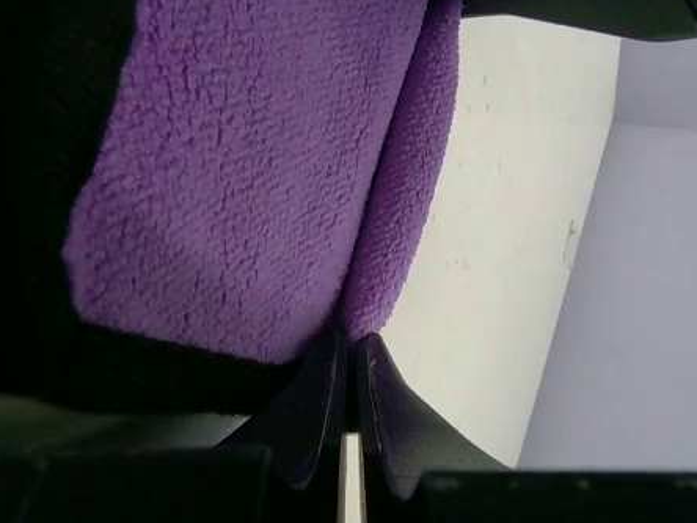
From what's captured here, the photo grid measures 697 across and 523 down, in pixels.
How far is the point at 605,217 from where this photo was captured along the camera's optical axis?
790 mm

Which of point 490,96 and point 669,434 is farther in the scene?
point 669,434

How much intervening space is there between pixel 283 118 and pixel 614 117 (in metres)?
0.842

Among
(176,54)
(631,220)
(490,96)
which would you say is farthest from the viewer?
(631,220)

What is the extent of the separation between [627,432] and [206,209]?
672 millimetres

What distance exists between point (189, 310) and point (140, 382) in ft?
0.042

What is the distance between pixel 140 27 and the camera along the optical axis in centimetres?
7.4

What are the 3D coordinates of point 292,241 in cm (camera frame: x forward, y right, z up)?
(11.7, -1.1, 0.4)

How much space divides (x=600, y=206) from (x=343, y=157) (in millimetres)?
753

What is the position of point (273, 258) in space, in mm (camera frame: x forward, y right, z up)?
(113, -14, 1)

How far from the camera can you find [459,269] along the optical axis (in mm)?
283

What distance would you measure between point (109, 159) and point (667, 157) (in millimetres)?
870

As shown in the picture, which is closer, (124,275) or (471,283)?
(124,275)

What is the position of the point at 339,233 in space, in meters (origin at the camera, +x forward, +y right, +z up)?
(0.132, -0.002, 0.006)

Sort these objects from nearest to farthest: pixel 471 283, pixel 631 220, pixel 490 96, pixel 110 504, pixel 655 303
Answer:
1. pixel 110 504
2. pixel 490 96
3. pixel 471 283
4. pixel 655 303
5. pixel 631 220

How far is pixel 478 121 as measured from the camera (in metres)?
0.264

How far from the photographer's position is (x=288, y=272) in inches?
4.65

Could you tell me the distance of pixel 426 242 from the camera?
23.5 cm

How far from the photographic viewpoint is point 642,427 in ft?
2.131

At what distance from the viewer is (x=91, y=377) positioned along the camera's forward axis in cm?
8.1

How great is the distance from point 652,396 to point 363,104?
0.653m

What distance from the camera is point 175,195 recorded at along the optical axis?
0.087 metres

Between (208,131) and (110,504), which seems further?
(208,131)
